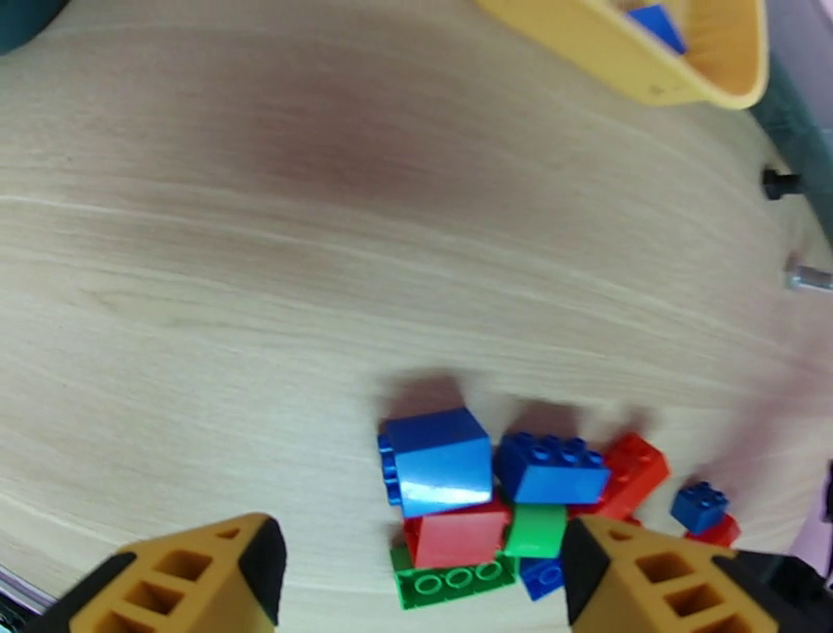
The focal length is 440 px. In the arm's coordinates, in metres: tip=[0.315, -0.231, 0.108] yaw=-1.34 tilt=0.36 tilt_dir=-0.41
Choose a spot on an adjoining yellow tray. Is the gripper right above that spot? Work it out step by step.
Adjoining yellow tray: pixel (724, 67)
Where the gripper would land: (372, 394)
Error right in the image ≈ 0.167 m
Error up in the image ≈ 0.168 m
Image right, in the arm's axes = (cos(yaw), sin(yaw)) = (cos(-1.34), sin(-1.34)) = (0.229, -0.973)
Image up, in the arm's axes = (-sin(yaw), cos(yaw)) = (0.973, 0.229)
Move = error right · image right + error up · image up = 0.167 · (0.229, -0.973) + 0.168 · (0.973, 0.229) = (0.202, -0.124) m
Goal = tip + move = (0.315, -0.231) + (0.202, -0.124) = (0.517, -0.355) m
Length of the move = √(0.202² + (-0.124)²) = 0.237 m
Lined up (within 0.02 m)? 0.237 ≥ 0.02, so no
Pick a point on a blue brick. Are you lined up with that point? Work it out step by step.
Blue brick: pixel (437, 453)
Where the gripper would land: (372, 394)
Error right in the image ≈ 0.020 m
Error up in the image ≈ -0.014 m
Image right, in the arm's axes = (cos(yaw), sin(yaw)) = (cos(-1.34), sin(-1.34)) = (0.229, -0.973)
Image up, in the arm's axes = (-sin(yaw), cos(yaw)) = (0.973, 0.229)
Move = error right · image right + error up · image up = 0.020 · (0.229, -0.973) + (-0.014) · (0.973, 0.229) = (-0.009, -0.023) m
Goal = tip + move = (0.315, -0.231) + (-0.009, -0.023) = (0.306, -0.254) m
Length of the move = √((-0.009)² + (-0.023)²) = 0.025 m
Lined up (within 0.02 m)? 0.025 ≥ 0.02, so no
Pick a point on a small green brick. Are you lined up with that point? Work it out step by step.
Small green brick: pixel (423, 587)
Where the gripper would land: (372, 394)
Error right in the image ≈ 0.019 m
Error up in the image ≈ -0.102 m
Image right, in the arm's axes = (cos(yaw), sin(yaw)) = (cos(-1.34), sin(-1.34)) = (0.229, -0.973)
Image up, in the arm's axes = (-sin(yaw), cos(yaw)) = (0.973, 0.229)
Move = error right · image right + error up · image up = 0.019 · (0.229, -0.973) + (-0.102) · (0.973, 0.229) = (-0.095, -0.042) m
Goal = tip + move = (0.315, -0.231) + (-0.095, -0.042) = (0.220, -0.273) m
Length of the move = √((-0.095)² + (-0.042)²) = 0.104 m
Lined up (within 0.02 m)? 0.104 ≥ 0.02, so no
